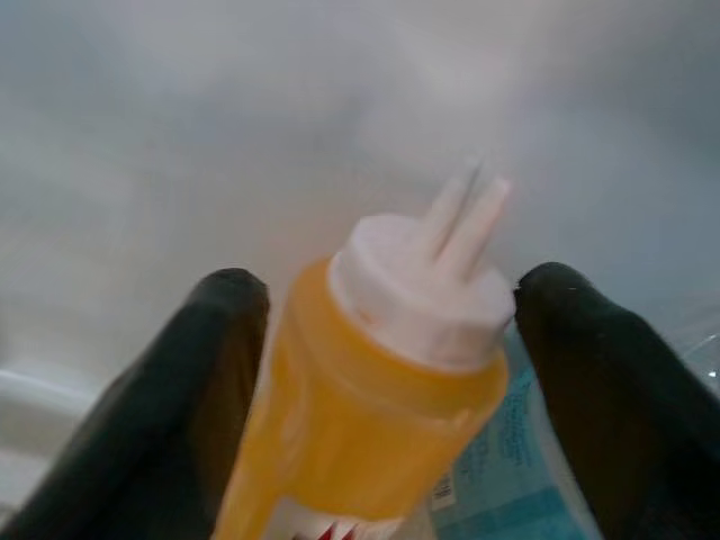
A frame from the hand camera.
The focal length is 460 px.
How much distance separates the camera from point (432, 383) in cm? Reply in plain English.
Somewhere near 7.9 cm.
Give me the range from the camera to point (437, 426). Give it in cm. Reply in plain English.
The depth is 8.3 cm.
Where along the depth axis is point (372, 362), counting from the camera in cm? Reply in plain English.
It's 7.7 cm away.
